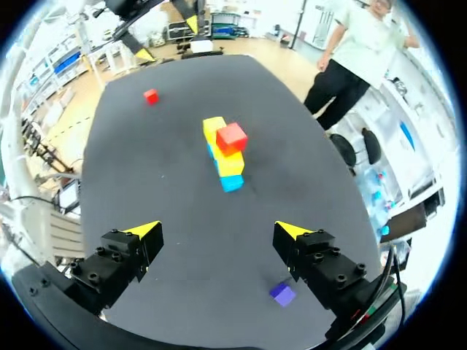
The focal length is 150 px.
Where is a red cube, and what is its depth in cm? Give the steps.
Pixel: (230, 138)
Opposite edges: (225, 127), (237, 151)
Apparent size = √((237 − 225)² + (151 − 127)²) = 27 px
Physical size ≈ 3.5 cm
Distance = focal length × physical size ÷ apparent size = 150 × 3.5 ÷ 27 = 19.4 cm
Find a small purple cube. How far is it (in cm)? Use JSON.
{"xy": [282, 294], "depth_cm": 17.2}
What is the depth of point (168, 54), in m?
2.056
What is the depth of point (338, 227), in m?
0.257
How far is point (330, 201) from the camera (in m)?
0.285
